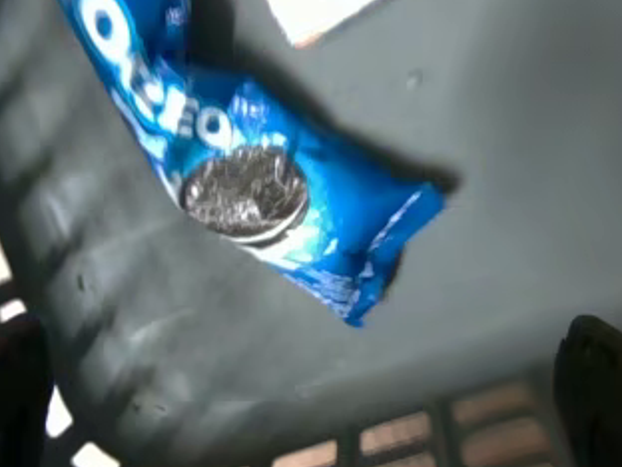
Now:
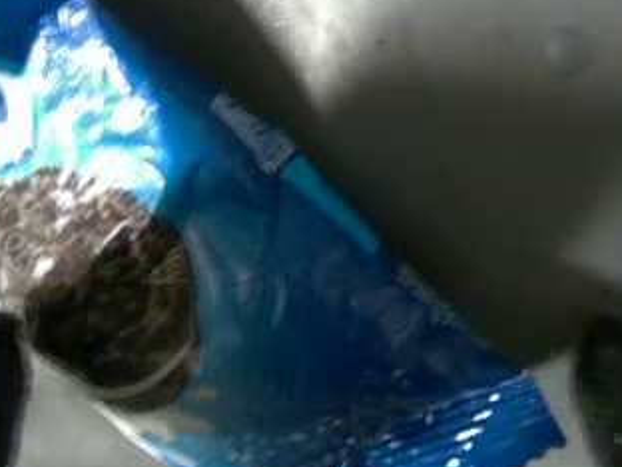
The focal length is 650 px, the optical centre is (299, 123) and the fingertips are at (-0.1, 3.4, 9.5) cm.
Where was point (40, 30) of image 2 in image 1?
[235, 93]
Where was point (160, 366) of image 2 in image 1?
[294, 213]
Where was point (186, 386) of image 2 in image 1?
[305, 218]
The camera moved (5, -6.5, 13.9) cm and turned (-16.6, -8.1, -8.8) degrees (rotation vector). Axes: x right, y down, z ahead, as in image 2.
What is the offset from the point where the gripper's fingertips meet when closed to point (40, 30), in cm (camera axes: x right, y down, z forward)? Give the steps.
Same point in image 1: (235, 93)
Lens distortion: small
Corrected for the turn = (235, 93) rotated by (16.6, 8.1, 8.8) degrees = (347, -106)
Disparity in x = 347 - 40 = 307 px
Pixels from centre = 347 - 299 = 48 px
Depth = (focal length * move right - pixels from centre * move ahead) / disparity = (650 * 5 - 48 * 13.9) / 307 = (3250 - 667.2) / 307 = 2582.8 / 307 = 8.4 cm
Right of the camera = (x - centre x) * depth / focal length = (40 - 299) * 8.4 / 650 = -3.3 cm
Down from the camera = (y - centre y) * depth / focal length = (30 - 123) * 8.4 / 650 = -1.2 cm
Offset = (right, down, depth) - fingertips = (-3.3, -1.2, 8.4) - (-0.1, 3.4, 9.5) = (-3.2, -4.6, -1.1) cm
Would closing now pinch that exact spot? no
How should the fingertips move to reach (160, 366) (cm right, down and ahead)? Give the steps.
Same point in image 1: (294, 213)
Lens distortion: small
Corrected for the turn = (294, 213) rotated by (16.6, 8.1, 8.8) degrees = (388, 29)
Disparity in y = 29 - 366 = -337 px
Pixels from centre = 29 - 123 = -94 px
Depth = (focal length * move down - pixels from centre * move ahead) / disparity = (650 * (-6.5) - (-94) * 13.9) / (-337) = (-4225 - (-1306.6)) / (-337) = -2918.4 / (-337) = 8.7 cm
Right of the camera = (x - centre x) * depth / focal length = (160 - 299) * 8.7 / 650 = -1.9 cm
Down from the camera = (y - centre y) * depth / focal length = (366 - 123) * 8.7 / 650 = 3.3 cm
Offset = (right, down, depth) - fingertips = (-1.9, 3.3, 8.7) - (-0.1, 3.4, 9.5) = (-1.8, -0.1, -0.8) cm
Would closing now pinch that exact spot? yes
